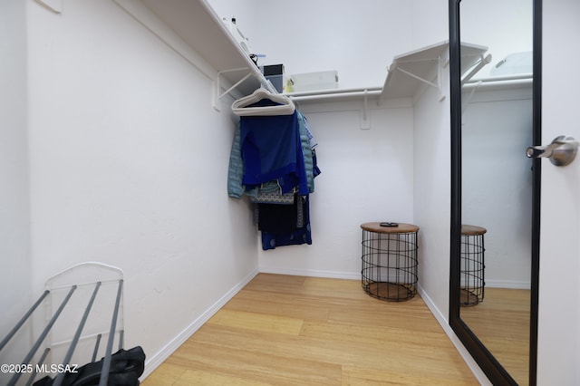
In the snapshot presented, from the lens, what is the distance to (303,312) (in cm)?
163

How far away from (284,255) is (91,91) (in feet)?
6.61

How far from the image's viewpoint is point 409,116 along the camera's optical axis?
2.09 meters

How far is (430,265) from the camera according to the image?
5.49 feet

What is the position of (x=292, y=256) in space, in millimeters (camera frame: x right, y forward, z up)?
(25, 2359, -703)

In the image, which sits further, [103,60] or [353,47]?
[353,47]

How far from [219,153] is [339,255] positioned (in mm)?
1557

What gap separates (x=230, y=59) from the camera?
146 centimetres

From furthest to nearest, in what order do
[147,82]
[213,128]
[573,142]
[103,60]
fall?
[213,128], [147,82], [103,60], [573,142]

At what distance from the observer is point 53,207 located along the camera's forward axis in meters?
0.71

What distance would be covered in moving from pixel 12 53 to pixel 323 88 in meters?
1.92

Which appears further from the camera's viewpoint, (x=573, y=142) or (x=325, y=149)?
(x=325, y=149)

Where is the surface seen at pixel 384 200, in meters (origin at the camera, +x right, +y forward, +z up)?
(0.95, 2.15, -0.08)

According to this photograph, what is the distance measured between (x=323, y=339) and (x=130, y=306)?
107 centimetres

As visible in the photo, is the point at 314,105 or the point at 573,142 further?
the point at 314,105

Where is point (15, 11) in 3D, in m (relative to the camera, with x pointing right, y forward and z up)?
(-0.81, 0.63, 0.54)

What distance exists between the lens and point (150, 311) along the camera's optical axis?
3.52 feet

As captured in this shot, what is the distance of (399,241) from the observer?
208 centimetres

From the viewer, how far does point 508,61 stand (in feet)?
2.80

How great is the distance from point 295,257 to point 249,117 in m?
1.51

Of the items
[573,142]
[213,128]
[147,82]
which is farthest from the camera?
[213,128]

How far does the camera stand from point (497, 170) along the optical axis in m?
0.90

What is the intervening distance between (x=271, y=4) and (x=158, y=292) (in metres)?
3.04
